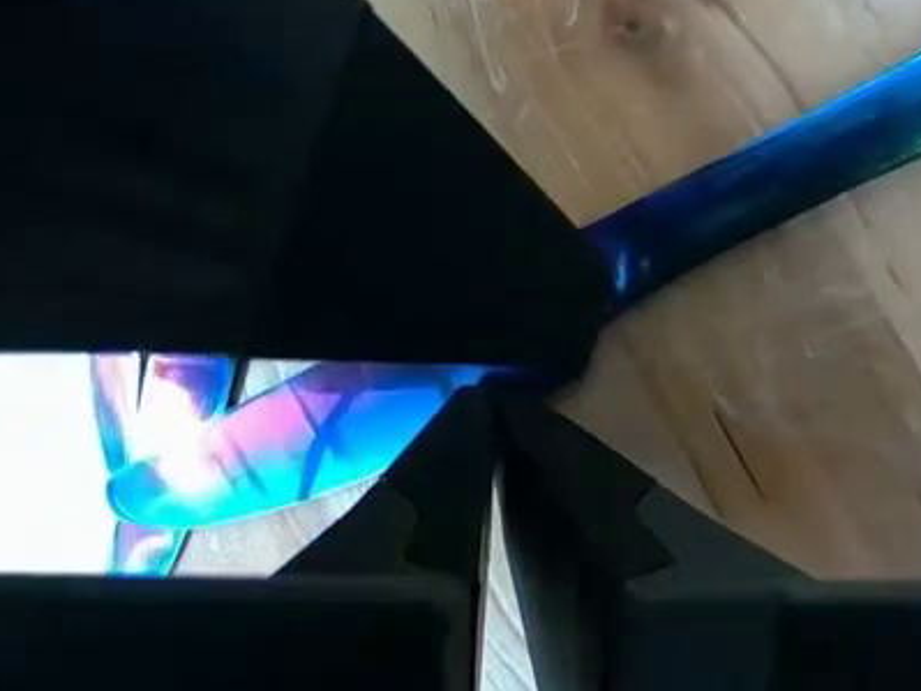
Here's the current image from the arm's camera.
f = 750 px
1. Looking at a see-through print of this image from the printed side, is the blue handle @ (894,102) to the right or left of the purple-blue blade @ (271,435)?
Right
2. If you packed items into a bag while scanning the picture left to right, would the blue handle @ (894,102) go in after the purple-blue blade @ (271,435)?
Yes
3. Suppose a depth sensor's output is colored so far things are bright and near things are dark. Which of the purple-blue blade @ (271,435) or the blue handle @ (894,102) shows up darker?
The blue handle
